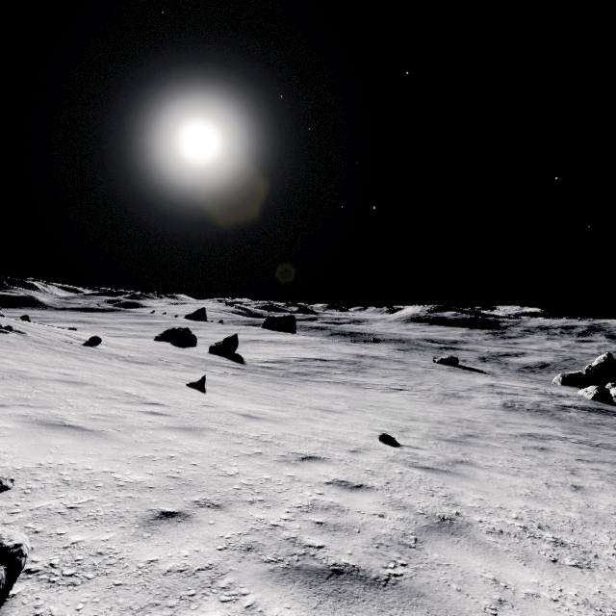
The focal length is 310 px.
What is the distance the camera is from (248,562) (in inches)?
82.1

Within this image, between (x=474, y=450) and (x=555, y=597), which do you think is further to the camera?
(x=474, y=450)

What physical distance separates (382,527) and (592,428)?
59.3ft

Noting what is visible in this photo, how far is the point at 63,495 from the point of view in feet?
8.03

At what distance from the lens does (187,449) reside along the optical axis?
4250 millimetres

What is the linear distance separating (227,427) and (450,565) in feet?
14.5

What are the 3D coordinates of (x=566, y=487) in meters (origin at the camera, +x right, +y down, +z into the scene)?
(5.22, 3.62, 6.22)

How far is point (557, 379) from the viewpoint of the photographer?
145ft

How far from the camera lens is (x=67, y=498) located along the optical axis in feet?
7.94

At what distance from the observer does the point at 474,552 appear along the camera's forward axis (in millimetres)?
2875

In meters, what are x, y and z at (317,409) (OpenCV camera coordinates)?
(0.33, 3.71, 11.26)

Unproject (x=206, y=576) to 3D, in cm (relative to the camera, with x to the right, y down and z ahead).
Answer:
(-62, 163, 187)

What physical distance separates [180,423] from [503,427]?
12878mm

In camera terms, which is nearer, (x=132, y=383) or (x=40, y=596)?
(x=40, y=596)

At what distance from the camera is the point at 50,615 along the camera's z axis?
141 cm

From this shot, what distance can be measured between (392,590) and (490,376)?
37.2 meters

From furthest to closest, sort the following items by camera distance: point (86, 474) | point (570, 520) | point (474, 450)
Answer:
point (474, 450)
point (570, 520)
point (86, 474)

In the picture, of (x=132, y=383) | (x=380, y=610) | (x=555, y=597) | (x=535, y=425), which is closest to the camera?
(x=380, y=610)

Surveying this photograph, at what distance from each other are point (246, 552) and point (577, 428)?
1854 centimetres

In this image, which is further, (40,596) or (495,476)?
(495,476)

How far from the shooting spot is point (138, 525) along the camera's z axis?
2.25 meters

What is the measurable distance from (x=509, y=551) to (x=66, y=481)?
4.20m

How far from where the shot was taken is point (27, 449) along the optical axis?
10.4 feet
